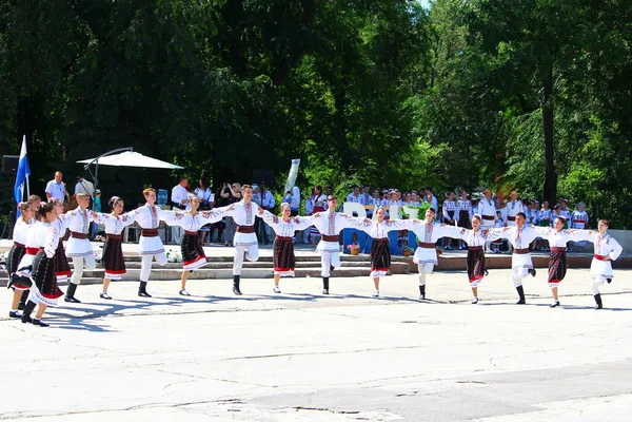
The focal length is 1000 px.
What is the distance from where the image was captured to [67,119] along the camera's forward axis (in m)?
30.8

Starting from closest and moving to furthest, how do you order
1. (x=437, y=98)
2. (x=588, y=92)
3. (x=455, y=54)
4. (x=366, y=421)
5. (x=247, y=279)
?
(x=366, y=421), (x=247, y=279), (x=588, y=92), (x=437, y=98), (x=455, y=54)

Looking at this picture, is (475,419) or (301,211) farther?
(301,211)

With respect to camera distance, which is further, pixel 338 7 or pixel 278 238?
pixel 338 7

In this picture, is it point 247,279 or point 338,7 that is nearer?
point 247,279

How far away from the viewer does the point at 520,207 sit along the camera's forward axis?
30391 millimetres

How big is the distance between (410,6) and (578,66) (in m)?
8.21

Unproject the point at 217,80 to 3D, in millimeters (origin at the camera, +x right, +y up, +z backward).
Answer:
(-3000, 3963, -30312)

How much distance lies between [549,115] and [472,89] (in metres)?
5.18

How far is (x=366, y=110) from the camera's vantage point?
38938mm

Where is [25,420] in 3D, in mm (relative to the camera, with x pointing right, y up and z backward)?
(-2426, -1748, -8320)

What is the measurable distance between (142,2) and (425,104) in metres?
19.1

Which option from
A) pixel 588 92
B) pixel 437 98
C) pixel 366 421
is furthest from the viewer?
pixel 437 98

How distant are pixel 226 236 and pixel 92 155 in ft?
16.8

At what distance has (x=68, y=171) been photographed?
30.2m

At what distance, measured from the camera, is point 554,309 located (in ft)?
61.8

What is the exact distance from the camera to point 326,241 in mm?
20375

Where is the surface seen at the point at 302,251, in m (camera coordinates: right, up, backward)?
(-0.35, -1.08, -26.41)

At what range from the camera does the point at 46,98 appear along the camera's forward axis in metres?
31.1

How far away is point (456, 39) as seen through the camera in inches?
2267

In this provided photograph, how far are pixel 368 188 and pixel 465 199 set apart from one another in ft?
11.6

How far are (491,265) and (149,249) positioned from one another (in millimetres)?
12984

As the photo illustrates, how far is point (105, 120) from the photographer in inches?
1171
